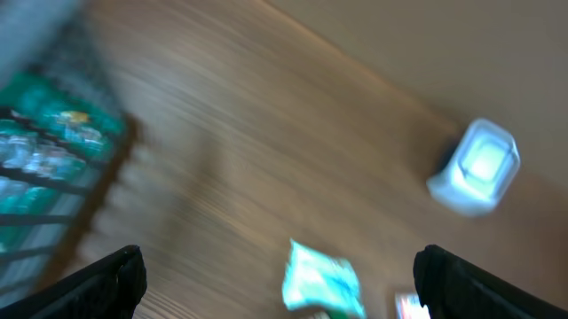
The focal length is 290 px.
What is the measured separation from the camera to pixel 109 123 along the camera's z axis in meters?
0.41

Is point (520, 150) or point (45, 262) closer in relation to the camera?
point (45, 262)

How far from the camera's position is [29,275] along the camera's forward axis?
1.163ft

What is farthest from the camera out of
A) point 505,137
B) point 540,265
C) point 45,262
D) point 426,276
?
point 540,265

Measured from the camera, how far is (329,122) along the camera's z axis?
0.51m

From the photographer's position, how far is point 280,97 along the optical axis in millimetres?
500

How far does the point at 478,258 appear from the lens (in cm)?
50.0

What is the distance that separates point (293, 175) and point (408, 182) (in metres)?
0.21

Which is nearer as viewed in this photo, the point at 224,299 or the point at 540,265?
the point at 224,299

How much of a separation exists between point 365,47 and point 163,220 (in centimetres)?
44.4

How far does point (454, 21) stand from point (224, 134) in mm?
373

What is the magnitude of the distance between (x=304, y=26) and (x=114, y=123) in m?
0.37

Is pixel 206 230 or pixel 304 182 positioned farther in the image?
pixel 304 182

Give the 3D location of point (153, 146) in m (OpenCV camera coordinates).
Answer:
(-0.198, -0.021, 0.432)

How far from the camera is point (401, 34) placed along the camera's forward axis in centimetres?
45.9

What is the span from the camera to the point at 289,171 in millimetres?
468

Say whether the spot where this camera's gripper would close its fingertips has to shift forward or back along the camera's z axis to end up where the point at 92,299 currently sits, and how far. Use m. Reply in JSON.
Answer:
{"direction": "back", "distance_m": 0.024}

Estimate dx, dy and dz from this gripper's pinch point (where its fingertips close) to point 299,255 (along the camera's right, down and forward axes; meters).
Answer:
(0.023, 0.111, 0.341)

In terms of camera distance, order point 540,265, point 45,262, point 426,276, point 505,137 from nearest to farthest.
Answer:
1. point 426,276
2. point 45,262
3. point 505,137
4. point 540,265

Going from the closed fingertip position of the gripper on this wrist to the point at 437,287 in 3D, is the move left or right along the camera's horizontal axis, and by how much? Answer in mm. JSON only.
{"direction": "right", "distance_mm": 48}

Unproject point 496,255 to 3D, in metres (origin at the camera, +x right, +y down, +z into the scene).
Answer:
(0.379, 0.171, 0.510)

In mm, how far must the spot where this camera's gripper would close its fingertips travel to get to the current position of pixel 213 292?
352

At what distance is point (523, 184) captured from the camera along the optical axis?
56.3 cm

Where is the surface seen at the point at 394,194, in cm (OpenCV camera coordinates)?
(19.0, 5.9, 49.7)

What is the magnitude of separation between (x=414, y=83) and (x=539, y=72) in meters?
0.18

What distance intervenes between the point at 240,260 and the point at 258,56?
0.34 metres

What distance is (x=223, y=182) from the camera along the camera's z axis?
1.447ft
